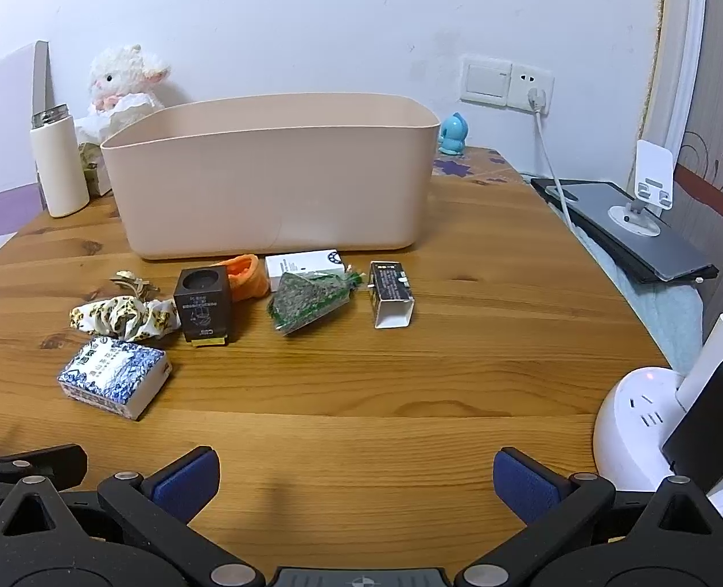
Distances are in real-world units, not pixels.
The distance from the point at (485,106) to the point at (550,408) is 62.8 centimetres.
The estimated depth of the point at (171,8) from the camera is 57.1 centimetres.
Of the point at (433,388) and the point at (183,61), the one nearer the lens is the point at (433,388).
